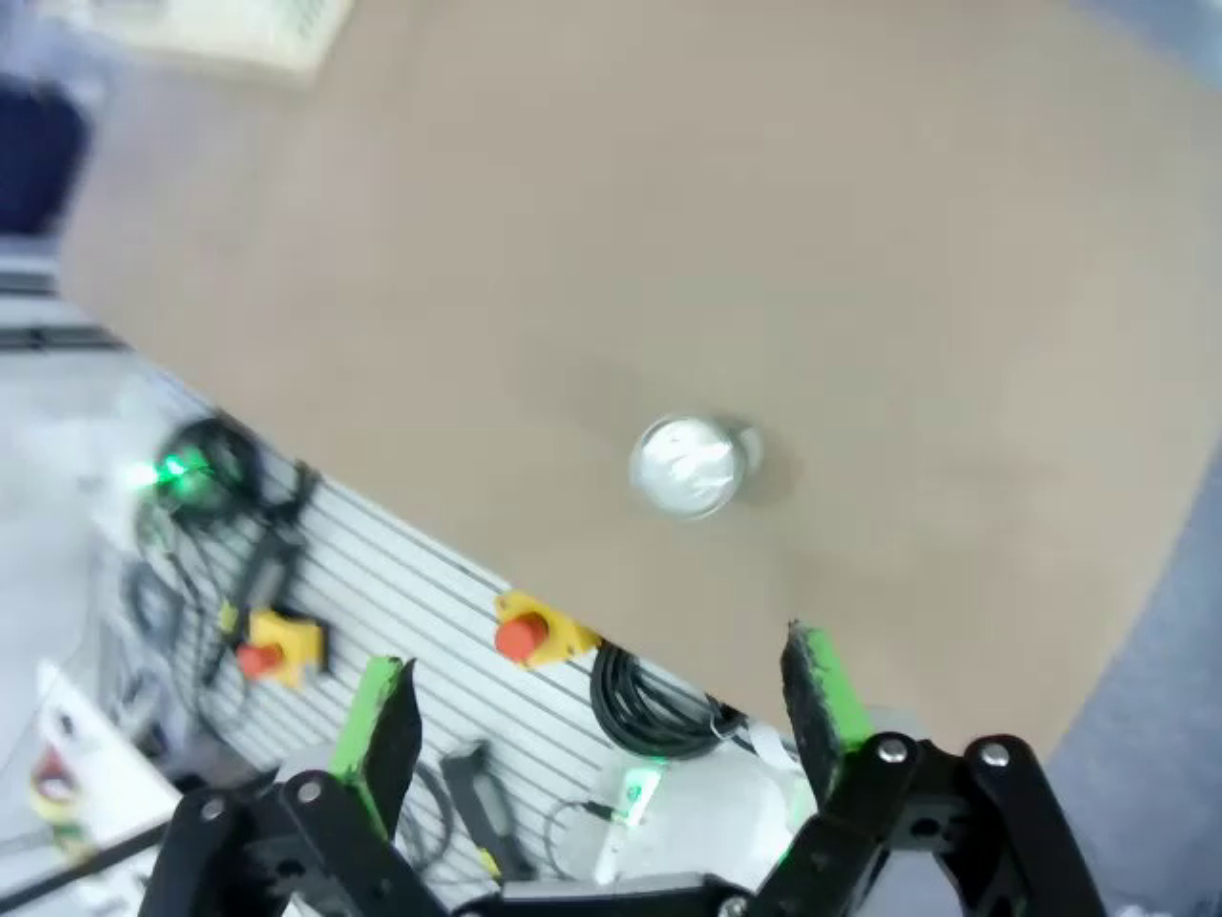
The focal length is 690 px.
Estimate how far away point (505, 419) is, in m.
0.508
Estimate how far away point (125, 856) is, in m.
0.413
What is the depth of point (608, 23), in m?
0.458
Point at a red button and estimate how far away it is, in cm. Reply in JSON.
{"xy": [520, 635], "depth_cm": 56.0}
